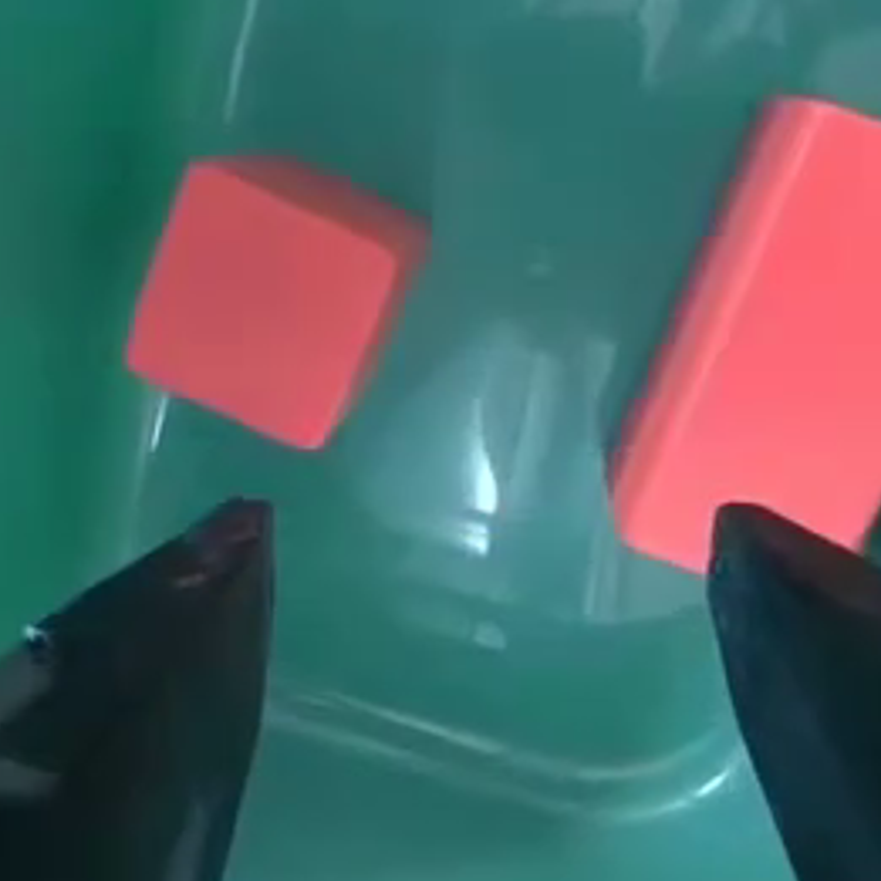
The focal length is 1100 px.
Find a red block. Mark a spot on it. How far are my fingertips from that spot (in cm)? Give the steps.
Where the fingertips would meet: at (514, 559), depth ≈ 11.0 cm
Red block: at (288, 254), depth ≈ 13.8 cm
Ahead = object depth − fingertip depth = 13.8 − 11.0 = 2.8 cm
Right of the fingertips ≈ -2.6 cm
Down from the fingertips ≈ -3.3 cm
Distance = √(ahead² + right² + down²) = √(2.8² + (-2.6)² + (-3.3)²) = 5.0 cm
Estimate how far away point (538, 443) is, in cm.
17.3
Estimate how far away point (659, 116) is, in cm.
15.8
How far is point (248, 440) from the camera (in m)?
0.18
